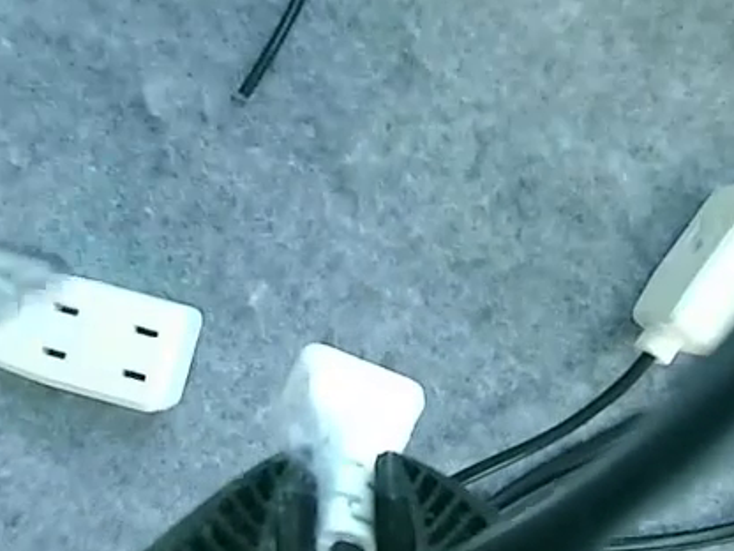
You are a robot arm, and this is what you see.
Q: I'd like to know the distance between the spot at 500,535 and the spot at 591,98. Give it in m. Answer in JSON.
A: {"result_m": 0.166}
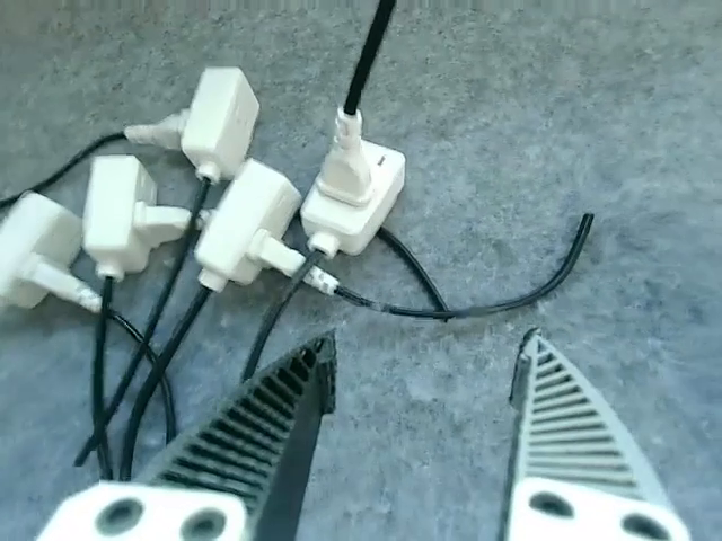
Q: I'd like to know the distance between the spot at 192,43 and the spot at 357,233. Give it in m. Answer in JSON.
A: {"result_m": 0.181}
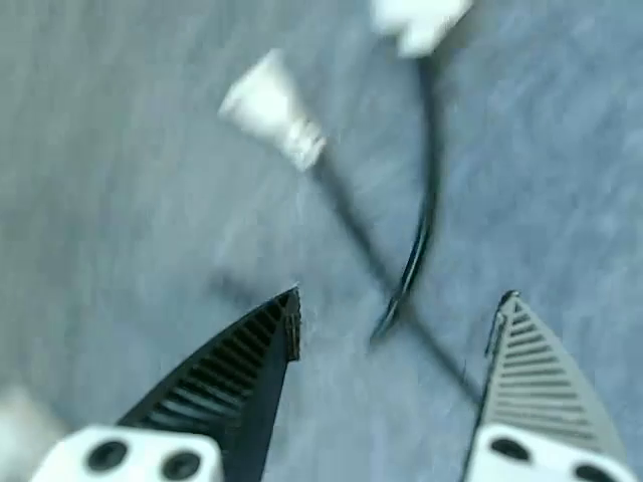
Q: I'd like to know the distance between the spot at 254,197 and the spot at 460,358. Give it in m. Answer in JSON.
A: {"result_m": 0.110}
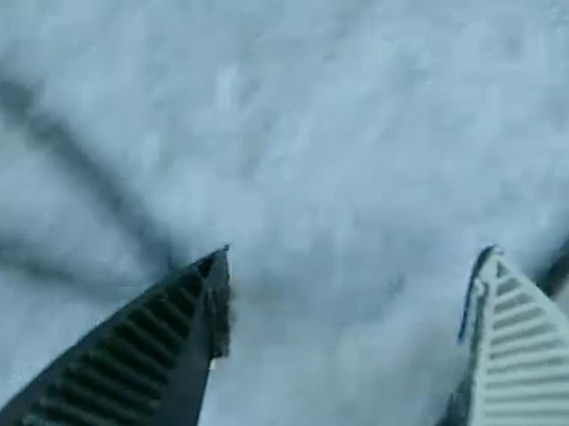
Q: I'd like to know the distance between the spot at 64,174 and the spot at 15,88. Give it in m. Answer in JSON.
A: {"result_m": 0.023}
